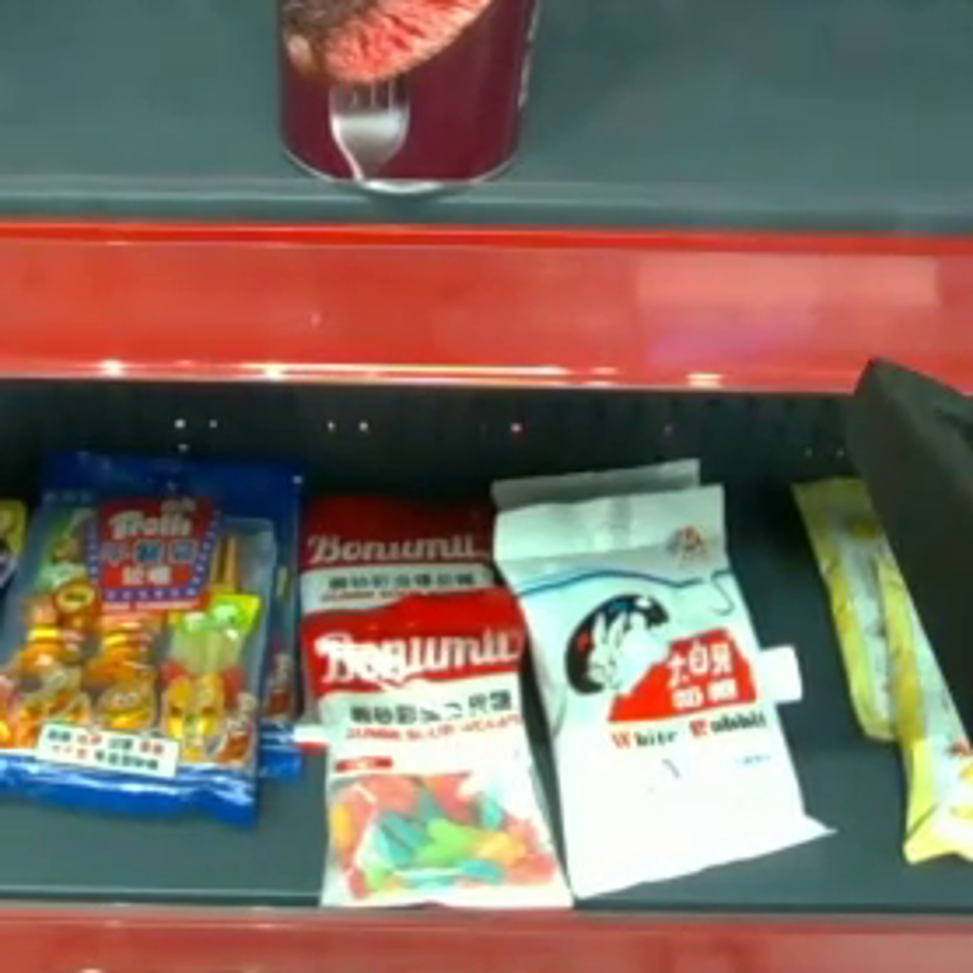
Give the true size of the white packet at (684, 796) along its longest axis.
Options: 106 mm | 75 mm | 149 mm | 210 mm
210 mm
